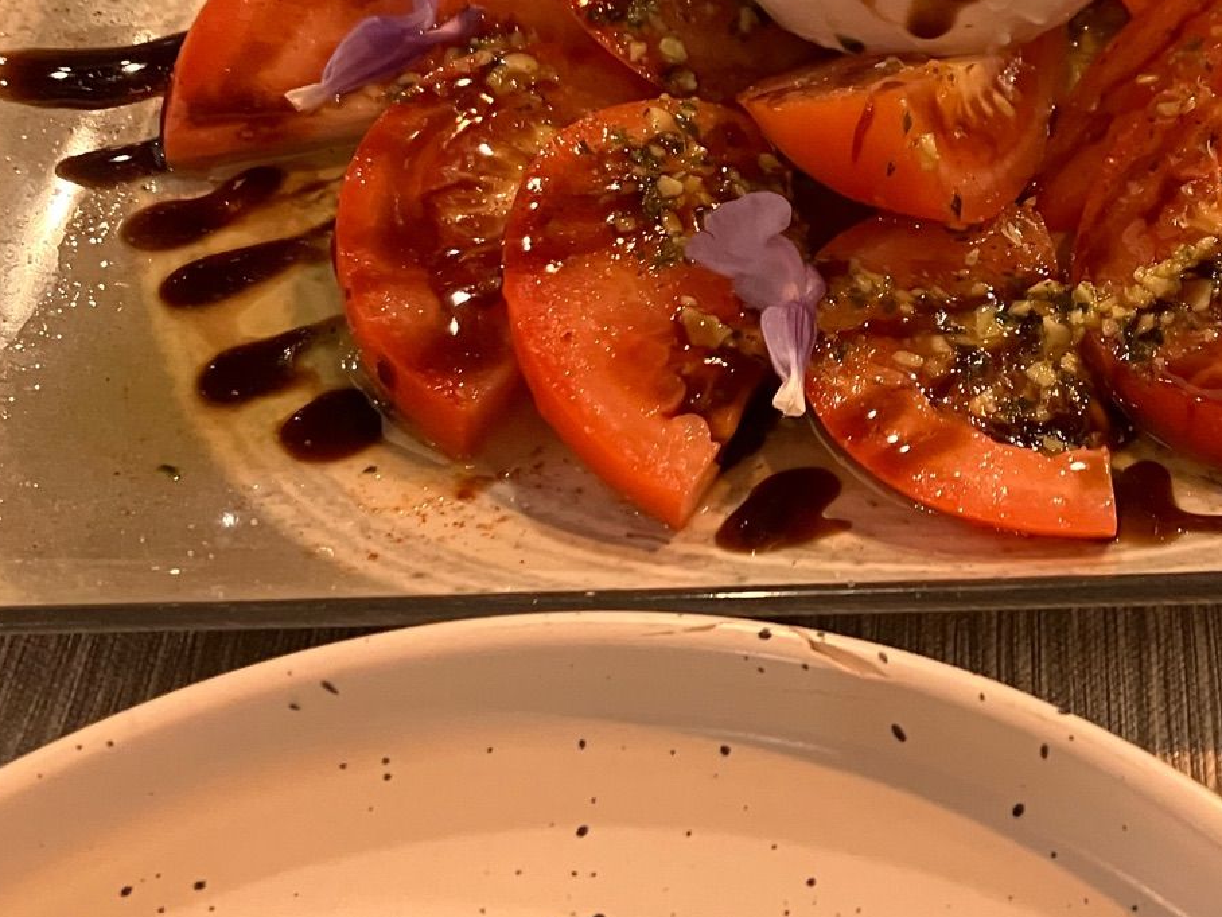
<question>Whats the length of the edible flower garnish seen at 765,283
Measure in centimeters. Just the number.</question>
<answer>3.1</answer>
<question>What's the depth to the edible flower garnish seen at 765,283 (centimeters)? Just the number.</question>
<answer>32.4</answer>
